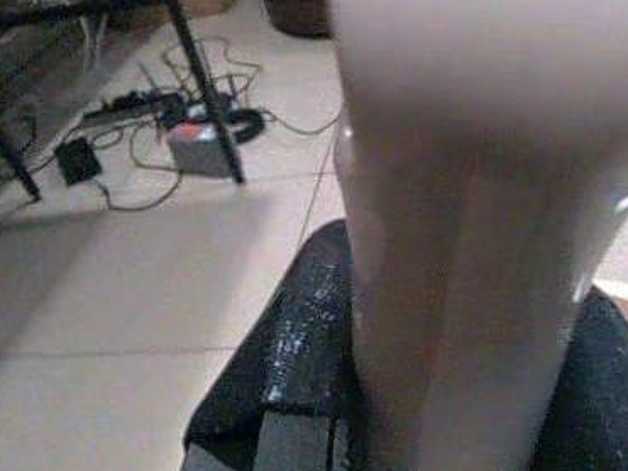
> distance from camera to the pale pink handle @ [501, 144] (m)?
0.056 metres
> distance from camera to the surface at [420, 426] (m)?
0.064 metres
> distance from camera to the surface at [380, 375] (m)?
0.062 metres
